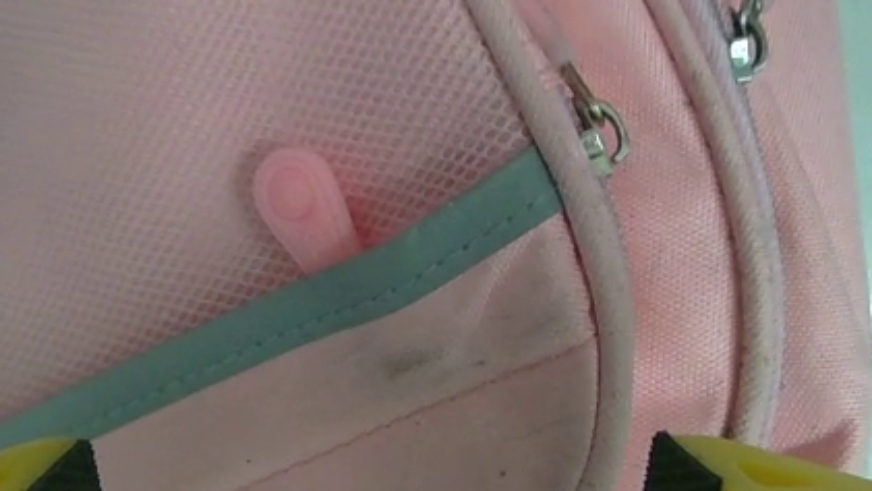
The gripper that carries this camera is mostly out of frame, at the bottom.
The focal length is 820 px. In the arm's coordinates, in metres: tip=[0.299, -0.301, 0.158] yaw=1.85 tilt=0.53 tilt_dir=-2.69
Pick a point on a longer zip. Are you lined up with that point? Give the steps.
Longer zip: at (746, 54)
Spot straight below the gripper: (394, 416)
Offset right in the picture ≈ 0.059 m
Offset up in the picture ≈ 0.057 m
Picture right, in the arm's axes = (cos(yaw), sin(yaw)) = (cos(1.85), sin(1.85)) = (-0.276, 0.961)
Picture up, in the arm's axes = (-sin(yaw), cos(yaw)) = (-0.961, -0.276)
Move = offset right × picture right + offset up × picture up = 0.059 × (-0.276, 0.961) + 0.057 × (-0.961, -0.276) = (-0.071, 0.041) m
Goal = tip + move = (0.299, -0.301) + (-0.071, 0.041) = (0.228, -0.260) m
Distance to move = √((-0.071)² + 0.041²) = 0.082 m
Lined up (within 0.02 m)? 0.082 ≥ 0.02, so no
